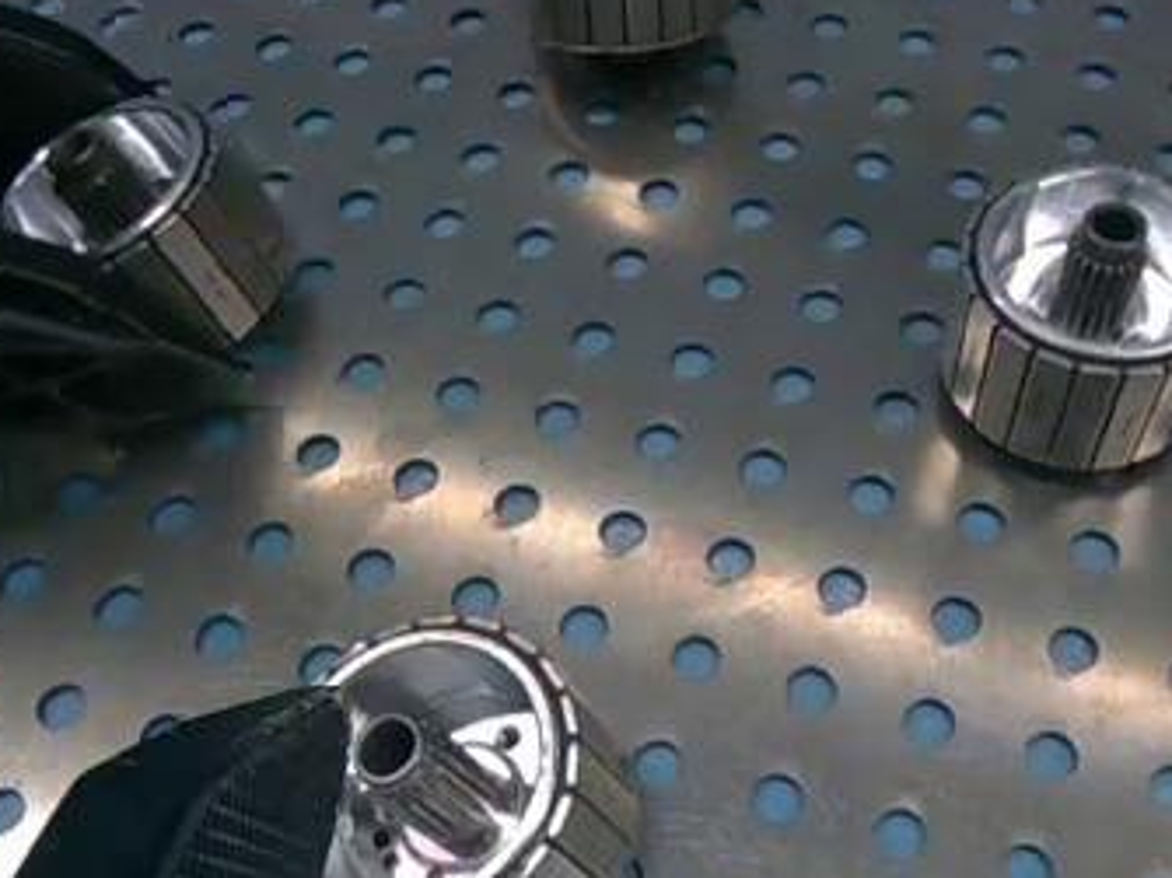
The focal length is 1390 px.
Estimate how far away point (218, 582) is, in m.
0.19
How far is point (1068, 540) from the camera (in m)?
0.19
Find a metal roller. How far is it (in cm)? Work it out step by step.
Position in the image: (1107, 285)
Opposite edges: (1067, 467), (1123, 168)
Apparent size = sqrt((1123 - 1067)^2 + (467 - 168)^2) = 304 px
Real size ≈ 4.2 cm
Distance = focal length * real size / apparent size = 1390 * 4.2 / 304 = 19.2 cm
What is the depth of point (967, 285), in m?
0.19
